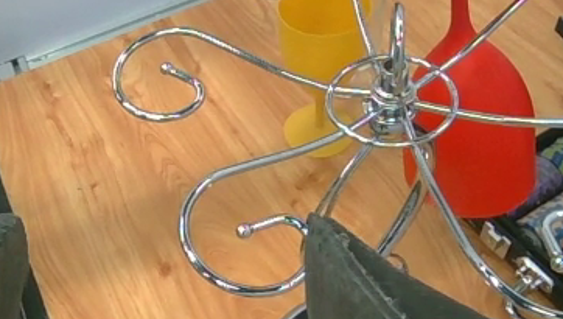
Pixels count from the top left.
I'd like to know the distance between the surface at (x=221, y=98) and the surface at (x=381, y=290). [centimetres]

67.1 centimetres

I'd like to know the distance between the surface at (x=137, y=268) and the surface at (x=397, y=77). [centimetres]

39.9 centimetres

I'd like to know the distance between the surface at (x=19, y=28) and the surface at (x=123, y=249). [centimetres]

40.0 centimetres

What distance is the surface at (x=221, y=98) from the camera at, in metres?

0.761 metres

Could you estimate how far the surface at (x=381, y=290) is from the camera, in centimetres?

10.2 centimetres

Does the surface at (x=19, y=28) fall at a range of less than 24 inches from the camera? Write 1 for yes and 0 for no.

0

